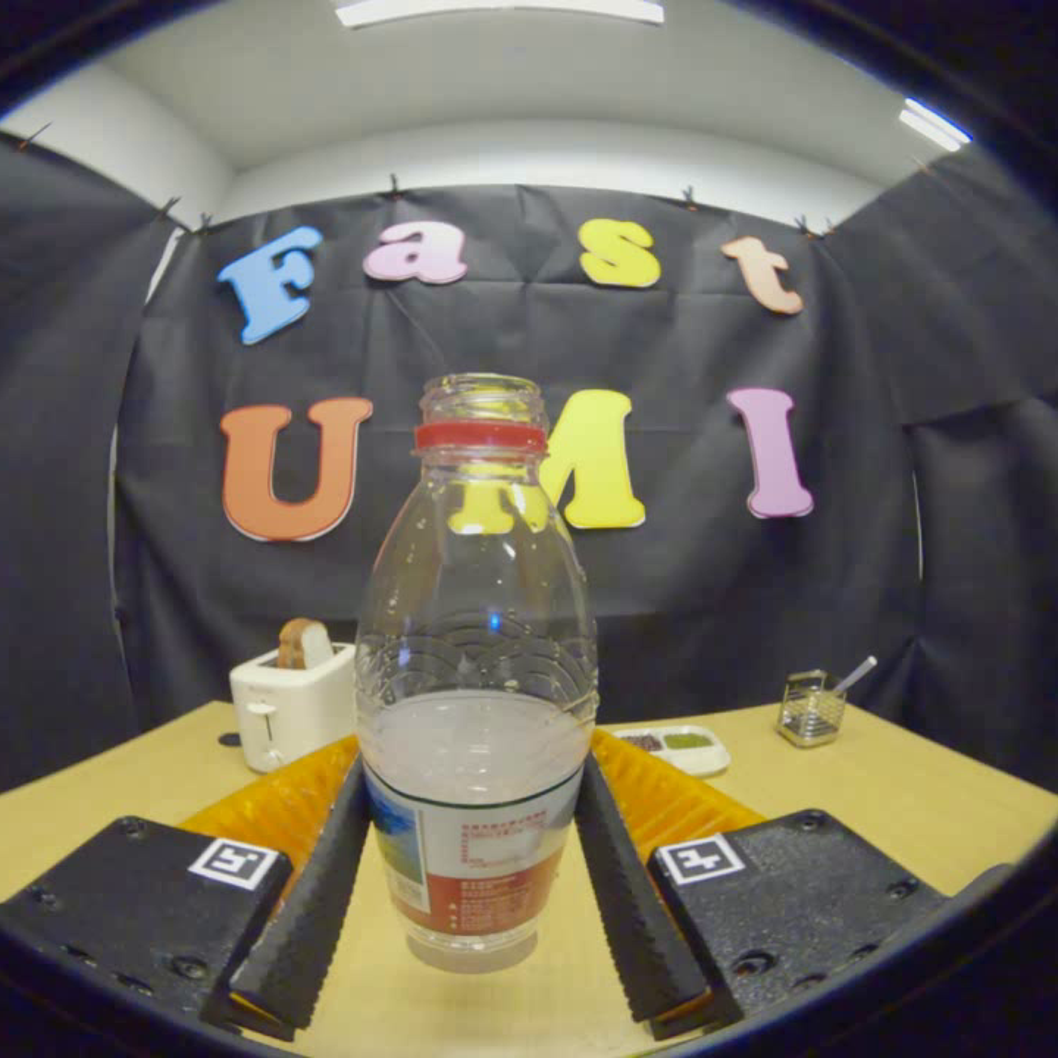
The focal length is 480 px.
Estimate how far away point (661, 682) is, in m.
0.788
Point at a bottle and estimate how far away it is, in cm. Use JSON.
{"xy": [478, 641], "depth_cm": 9.8}
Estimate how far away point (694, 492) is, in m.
0.818
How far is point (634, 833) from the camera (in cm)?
8.2
